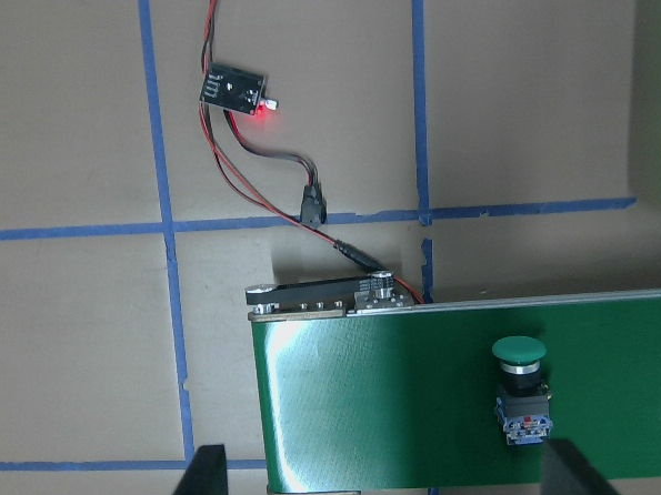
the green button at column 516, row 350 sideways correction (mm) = right by 121
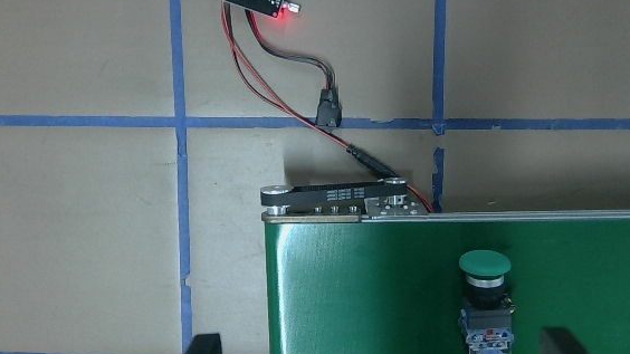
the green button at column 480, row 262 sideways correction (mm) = right by 99
